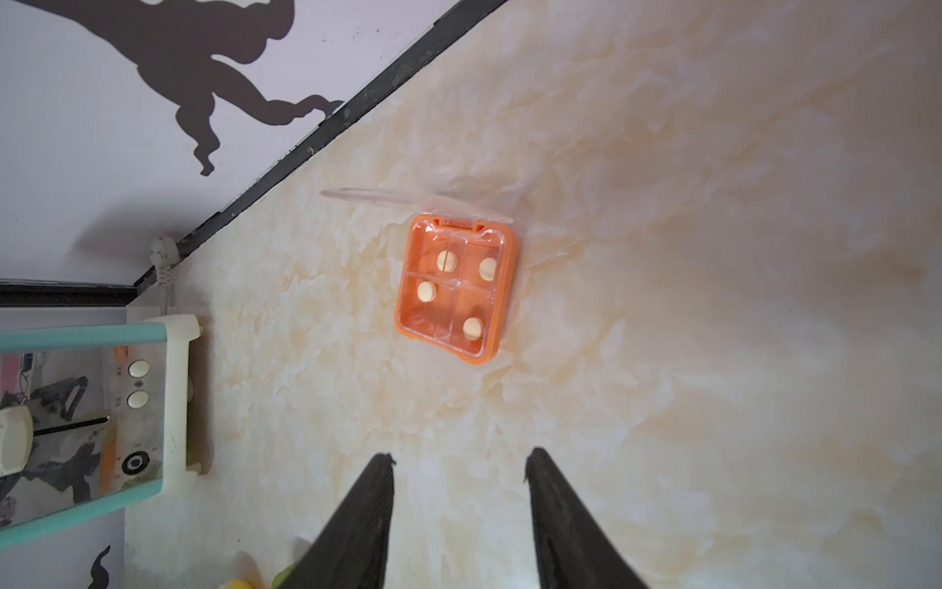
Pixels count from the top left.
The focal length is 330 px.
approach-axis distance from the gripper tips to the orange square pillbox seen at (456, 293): 10.0 cm
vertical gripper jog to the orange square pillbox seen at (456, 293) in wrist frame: up 0.4 cm
